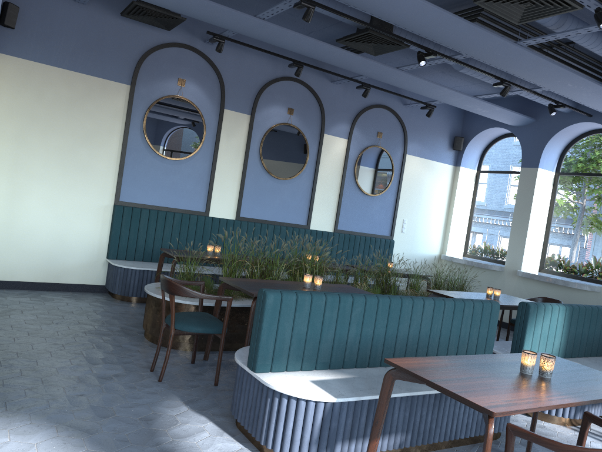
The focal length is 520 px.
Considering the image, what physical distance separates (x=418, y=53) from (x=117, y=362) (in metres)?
4.51

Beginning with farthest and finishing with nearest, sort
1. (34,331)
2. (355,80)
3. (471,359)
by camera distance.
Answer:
(355,80)
(34,331)
(471,359)

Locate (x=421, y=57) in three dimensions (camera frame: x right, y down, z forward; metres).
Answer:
(1.37, -1.90, 5.89)

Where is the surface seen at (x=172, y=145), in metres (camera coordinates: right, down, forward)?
(-1.72, -1.08, 6.99)

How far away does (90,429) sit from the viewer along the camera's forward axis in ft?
10.0

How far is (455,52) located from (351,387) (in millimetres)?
4958

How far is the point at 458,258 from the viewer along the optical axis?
9.23 metres

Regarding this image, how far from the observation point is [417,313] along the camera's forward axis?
377 centimetres

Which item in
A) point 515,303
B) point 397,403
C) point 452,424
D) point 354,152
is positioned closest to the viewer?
point 397,403

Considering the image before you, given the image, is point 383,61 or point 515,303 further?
point 383,61

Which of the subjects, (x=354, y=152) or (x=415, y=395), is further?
(x=354, y=152)

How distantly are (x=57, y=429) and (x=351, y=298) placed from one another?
1921mm

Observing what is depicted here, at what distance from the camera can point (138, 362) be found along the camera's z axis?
4335mm

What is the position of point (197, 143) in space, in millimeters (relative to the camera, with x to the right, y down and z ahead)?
(-1420, -1129, 7176)

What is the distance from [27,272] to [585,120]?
26.4 ft

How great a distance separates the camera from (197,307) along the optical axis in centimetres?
481

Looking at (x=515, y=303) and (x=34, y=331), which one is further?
(x=515, y=303)

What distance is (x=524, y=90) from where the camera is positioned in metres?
6.93

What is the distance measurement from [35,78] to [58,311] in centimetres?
273

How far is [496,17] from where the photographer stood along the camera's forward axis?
18.2ft

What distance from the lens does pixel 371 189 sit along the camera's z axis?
29.1 ft

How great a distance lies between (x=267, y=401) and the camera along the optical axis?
3.02m

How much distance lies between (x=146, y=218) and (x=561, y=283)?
595 cm
